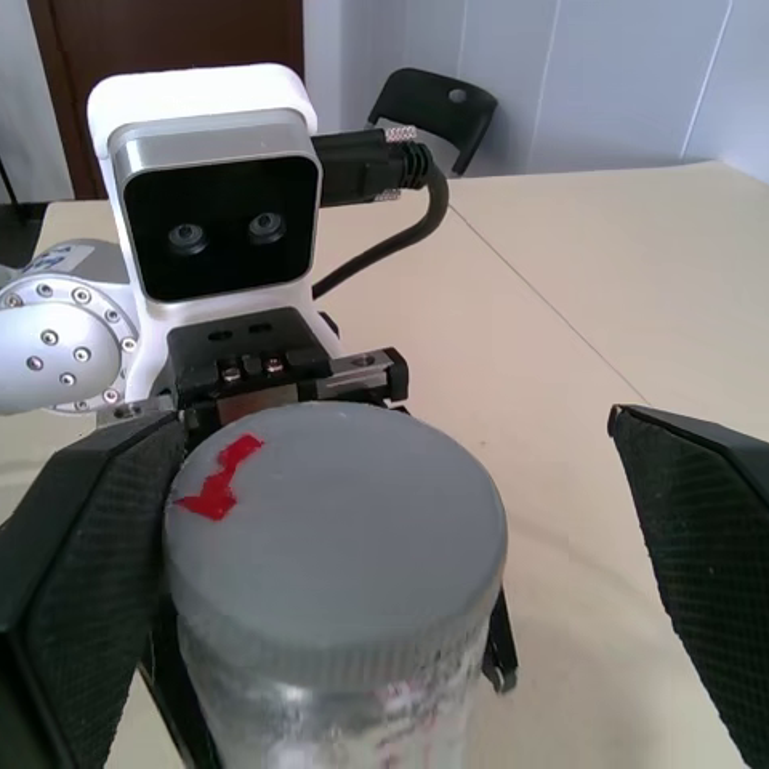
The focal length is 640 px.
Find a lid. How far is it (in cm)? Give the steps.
Pixel: (332, 529)
Opposite edges: (165, 547), (505, 547)
Size in the image = 505 - 165 = 340 px
Actual size ≈ 4.4 cm
Distance = focal length · actual size / size in the image = 640 · 4.4 / 340 = 8.3 cm
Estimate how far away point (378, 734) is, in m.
0.077
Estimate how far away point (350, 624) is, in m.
0.072
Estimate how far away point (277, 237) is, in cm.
14.5
